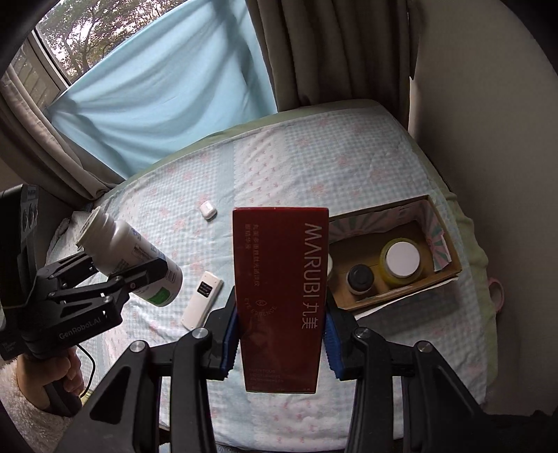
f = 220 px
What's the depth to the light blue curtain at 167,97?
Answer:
about 75.7 cm
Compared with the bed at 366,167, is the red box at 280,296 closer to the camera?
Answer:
yes
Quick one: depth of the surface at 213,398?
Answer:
about 37.8 cm
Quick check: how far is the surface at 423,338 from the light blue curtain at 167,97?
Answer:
about 128.8 cm
